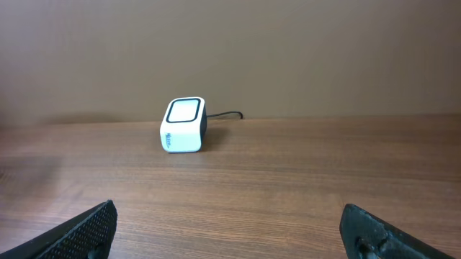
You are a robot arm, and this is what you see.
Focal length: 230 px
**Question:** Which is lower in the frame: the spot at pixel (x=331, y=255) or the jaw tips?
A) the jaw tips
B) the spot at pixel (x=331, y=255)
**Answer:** B

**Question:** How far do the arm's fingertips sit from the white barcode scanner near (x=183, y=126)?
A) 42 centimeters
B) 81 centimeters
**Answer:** A

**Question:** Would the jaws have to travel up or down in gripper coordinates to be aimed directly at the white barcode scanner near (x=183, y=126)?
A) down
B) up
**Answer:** A

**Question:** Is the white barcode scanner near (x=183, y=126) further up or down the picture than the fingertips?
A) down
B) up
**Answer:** B

